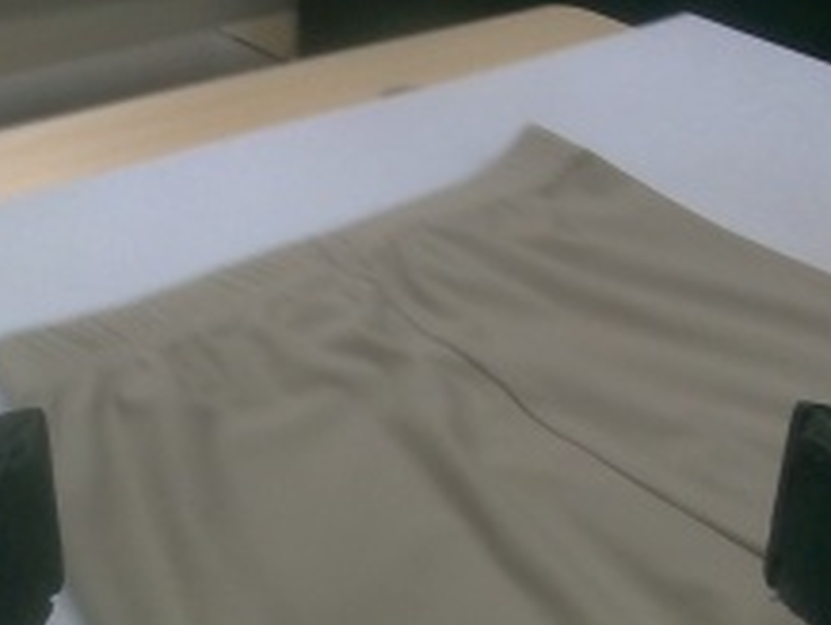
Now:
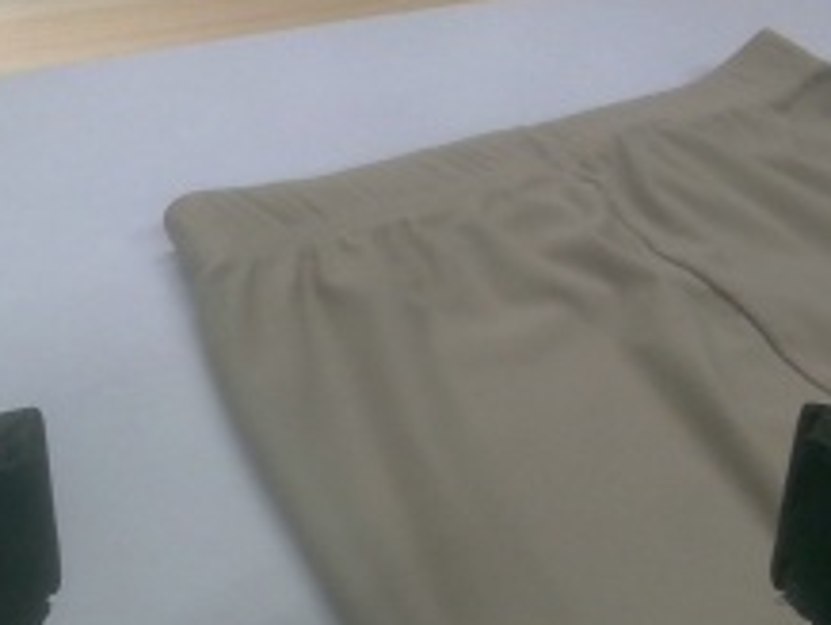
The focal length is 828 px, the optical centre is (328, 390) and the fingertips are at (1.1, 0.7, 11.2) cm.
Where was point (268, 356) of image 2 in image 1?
[69, 466]
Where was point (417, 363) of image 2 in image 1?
[200, 457]
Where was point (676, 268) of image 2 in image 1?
[436, 345]
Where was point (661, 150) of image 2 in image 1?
[429, 244]
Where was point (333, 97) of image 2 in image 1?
[147, 227]
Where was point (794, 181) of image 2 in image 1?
[547, 256]
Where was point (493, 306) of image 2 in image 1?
[274, 397]
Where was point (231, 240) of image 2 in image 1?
[40, 370]
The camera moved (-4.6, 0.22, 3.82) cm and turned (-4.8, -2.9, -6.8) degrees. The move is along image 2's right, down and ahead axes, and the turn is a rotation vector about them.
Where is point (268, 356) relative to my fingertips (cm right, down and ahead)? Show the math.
Match in image 1: (69, 466)
Lens distortion: small
Corrected for the turn = (69, 466) rotated by (4.8, 2.9, 6.8) degrees = (112, 368)
Shift in x = 112 - 268 = -156 px
Pixels from centre = 112 - 328 = -216 px
Depth = (focal length * move right - pixels from centre * move ahead) / shift = (828 * (-4.6) - (-216) * 3.82) / (-156) = (-3808.8 - (-825.12)) / (-156) = -2983.68 / (-156) = 19.1 cm
Right of the camera = (x - centre x) * depth / focal length = (268 - 328) * 19.1 / 828 = -1.4 cm
Down from the camera = (y - centre y) * depth / focal length = (356 - 390) * 19.1 / 828 = -0.8 cm
Offset = (right, down, depth) - fingertips = (-1.4, -0.8, 19.1) - (1.1, 0.7, 11.2) = (-2.5, -1.5, 7.9) cm
Between the fingers? no
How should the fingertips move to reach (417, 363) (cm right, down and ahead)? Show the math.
Match in image 1: (200, 457)
Lens distortion: small
Corrected for the turn = (200, 457) rotated by (4.8, 2.9, 6.8) degrees = (240, 374)
Shift in x = 240 - 417 = -177 px
Pixels from centre = 240 - 328 = -88 px
Depth = (focal length * move right - pixels from centre * move ahead) / shift = (828 * (-4.6) - (-88) * 3.82) / (-177) = (-3808.8 - (-336.16)) / (-177) = -3472.64 / (-177) = 19.6 cm
Right of the camera = (x - centre x) * depth / focal length = (417 - 328) * 19.6 / 828 = 2.1 cm
Down from the camera = (y - centre y) * depth / focal length = (363 - 390) * 19.6 / 828 = -0.6 cm
Offset = (right, down, depth) - fingertips = (2.1, -0.6, 19.6) - (1.1, 0.7, 11.2) = (1.0, -1.3, 8.4) cm
Between the fingers? no
